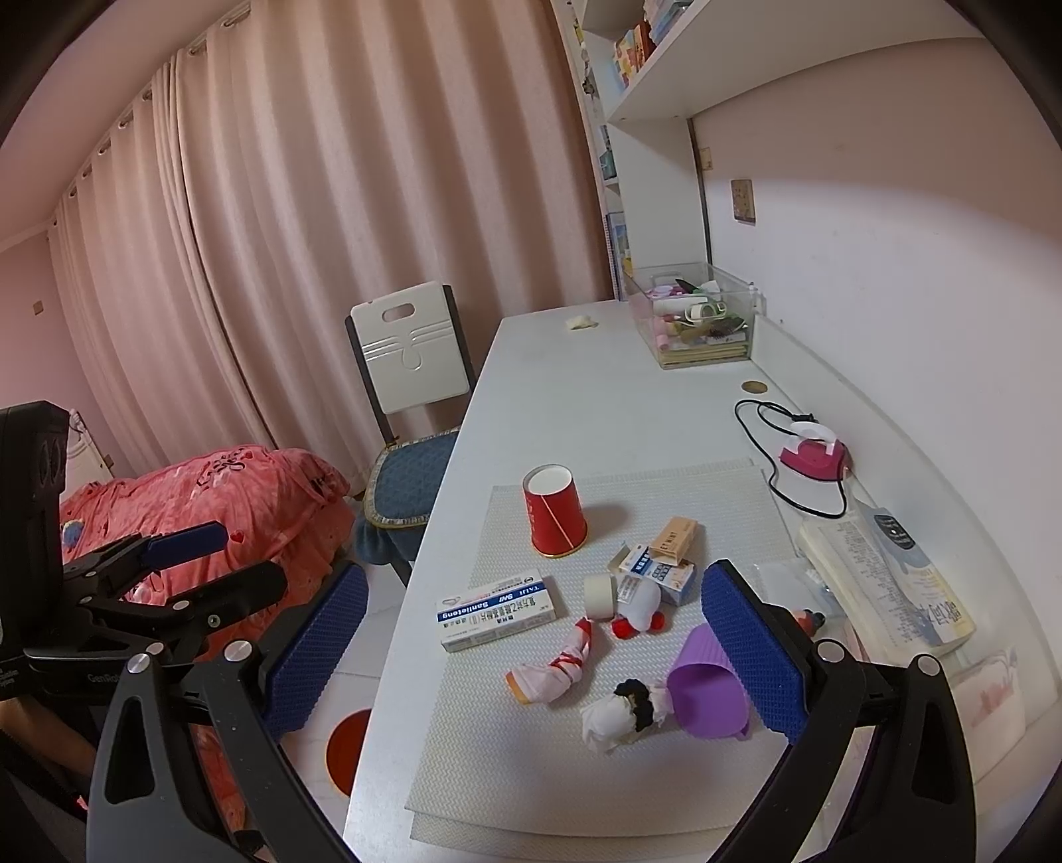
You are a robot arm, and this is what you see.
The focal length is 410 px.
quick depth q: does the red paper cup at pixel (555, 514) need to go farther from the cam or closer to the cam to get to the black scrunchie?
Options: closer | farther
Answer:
closer
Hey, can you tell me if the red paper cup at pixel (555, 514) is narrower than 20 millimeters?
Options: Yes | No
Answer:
No
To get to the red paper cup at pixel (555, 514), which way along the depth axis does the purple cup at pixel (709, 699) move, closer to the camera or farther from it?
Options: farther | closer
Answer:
farther
